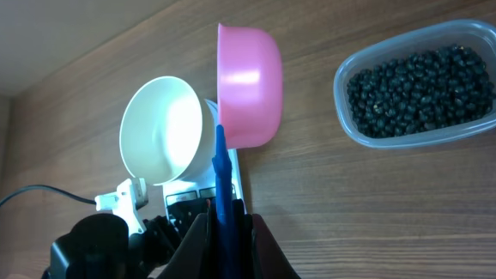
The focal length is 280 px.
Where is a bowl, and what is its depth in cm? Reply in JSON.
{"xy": [469, 33], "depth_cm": 27.8}
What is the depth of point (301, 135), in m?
0.41
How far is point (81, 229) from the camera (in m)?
0.28
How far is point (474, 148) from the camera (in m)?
0.31
